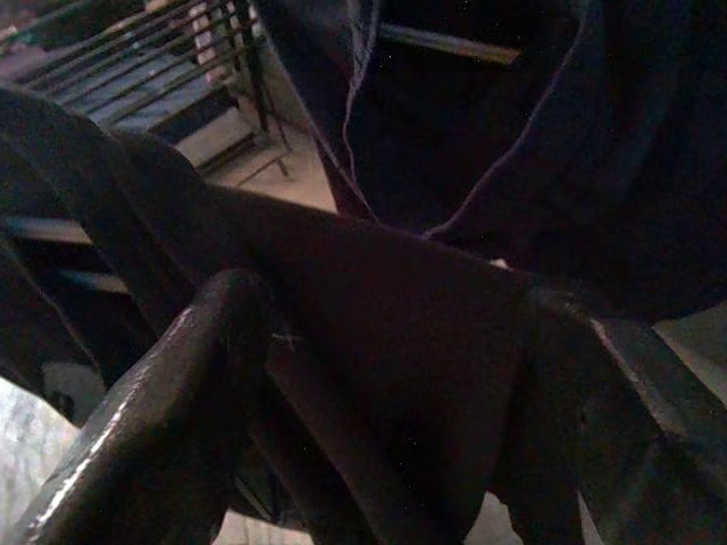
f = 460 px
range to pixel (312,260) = 148 mm
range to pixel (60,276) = 173 mm
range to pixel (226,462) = 72 mm
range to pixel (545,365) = 88 mm
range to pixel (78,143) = 129 mm
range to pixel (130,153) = 132 mm
